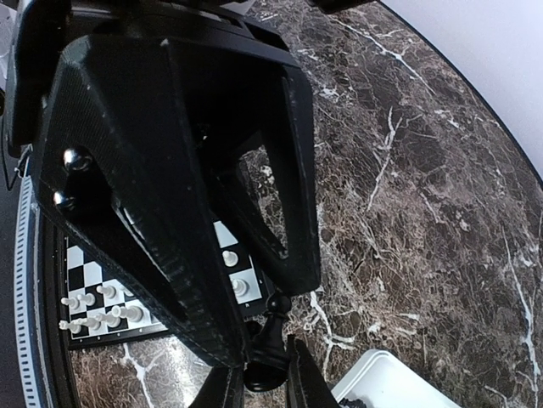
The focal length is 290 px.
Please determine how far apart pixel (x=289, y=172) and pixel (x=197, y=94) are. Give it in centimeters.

3.8cm

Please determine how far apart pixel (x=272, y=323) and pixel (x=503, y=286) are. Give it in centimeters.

33.1cm

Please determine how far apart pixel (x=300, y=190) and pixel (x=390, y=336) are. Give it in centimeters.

25.0cm

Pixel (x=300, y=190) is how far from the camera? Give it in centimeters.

9.1cm

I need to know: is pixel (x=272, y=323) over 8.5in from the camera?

no

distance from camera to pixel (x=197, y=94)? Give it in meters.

0.084m

